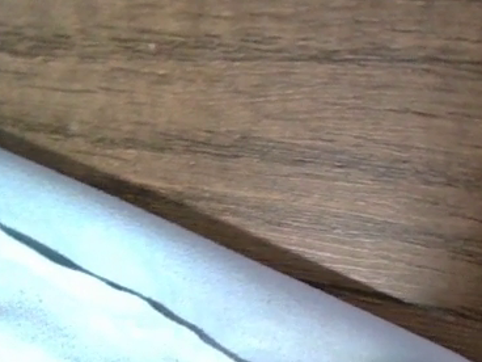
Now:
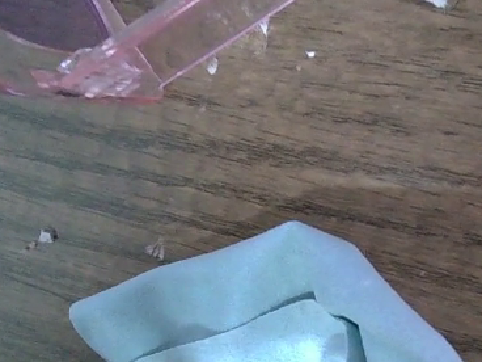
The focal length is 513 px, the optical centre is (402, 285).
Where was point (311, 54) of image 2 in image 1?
out of view
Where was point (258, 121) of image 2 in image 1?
out of view
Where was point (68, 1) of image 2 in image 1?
out of view
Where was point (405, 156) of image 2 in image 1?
out of view
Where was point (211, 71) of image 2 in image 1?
out of view
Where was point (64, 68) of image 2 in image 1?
out of view
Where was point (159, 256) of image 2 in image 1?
out of view
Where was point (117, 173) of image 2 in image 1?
out of view
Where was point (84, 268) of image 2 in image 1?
out of view
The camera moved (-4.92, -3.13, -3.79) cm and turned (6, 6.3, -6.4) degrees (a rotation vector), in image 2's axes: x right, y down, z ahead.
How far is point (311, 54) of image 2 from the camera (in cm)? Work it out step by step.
Match in image 1: out of view, so can't triangulate
Depth by eye ≈ 10.9 cm
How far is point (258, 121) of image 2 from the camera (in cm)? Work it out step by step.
Match in image 1: out of view, so can't triangulate
Depth by eye ≈ 11.6 cm
